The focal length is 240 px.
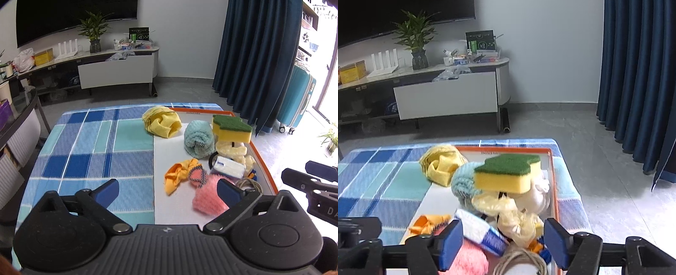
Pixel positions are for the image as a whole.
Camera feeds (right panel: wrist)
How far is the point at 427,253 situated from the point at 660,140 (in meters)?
1.193

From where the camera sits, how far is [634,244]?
0.251ft

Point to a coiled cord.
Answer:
[522, 272]

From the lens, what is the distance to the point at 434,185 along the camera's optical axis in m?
0.437

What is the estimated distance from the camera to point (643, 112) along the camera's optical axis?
3.541ft

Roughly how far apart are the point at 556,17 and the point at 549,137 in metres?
0.865

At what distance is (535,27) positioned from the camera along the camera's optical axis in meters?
1.573

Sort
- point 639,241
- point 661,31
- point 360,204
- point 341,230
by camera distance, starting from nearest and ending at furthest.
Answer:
point 639,241 → point 341,230 → point 360,204 → point 661,31

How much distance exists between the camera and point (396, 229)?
0.335 m

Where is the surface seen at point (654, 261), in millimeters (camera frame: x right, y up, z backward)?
(55, -43, -67)

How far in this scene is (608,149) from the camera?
1326 millimetres

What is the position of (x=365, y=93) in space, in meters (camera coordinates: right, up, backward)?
(-0.990, 0.340, -1.459)

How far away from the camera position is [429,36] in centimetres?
144.0

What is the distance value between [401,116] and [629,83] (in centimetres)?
135.8

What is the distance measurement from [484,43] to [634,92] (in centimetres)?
100.0

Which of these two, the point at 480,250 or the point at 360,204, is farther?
the point at 360,204

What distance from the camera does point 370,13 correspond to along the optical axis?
1381 mm

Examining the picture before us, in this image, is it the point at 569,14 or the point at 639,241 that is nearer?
the point at 639,241
